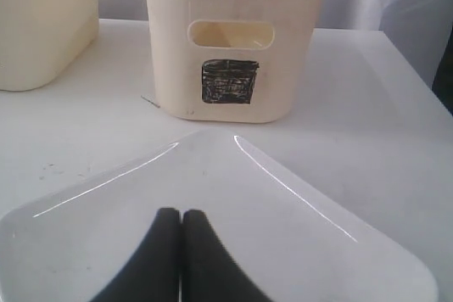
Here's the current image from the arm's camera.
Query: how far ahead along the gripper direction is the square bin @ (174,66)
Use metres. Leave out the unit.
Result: 0.31
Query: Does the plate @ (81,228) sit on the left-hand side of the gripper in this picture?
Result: yes
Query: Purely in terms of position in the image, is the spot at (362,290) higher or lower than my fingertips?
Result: lower
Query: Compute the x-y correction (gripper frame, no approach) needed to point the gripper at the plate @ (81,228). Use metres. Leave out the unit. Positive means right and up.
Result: -0.08, -0.13
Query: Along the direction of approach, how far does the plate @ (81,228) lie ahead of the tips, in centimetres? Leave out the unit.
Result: 19
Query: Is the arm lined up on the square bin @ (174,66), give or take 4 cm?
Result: yes
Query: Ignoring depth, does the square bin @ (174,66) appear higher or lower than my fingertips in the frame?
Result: higher
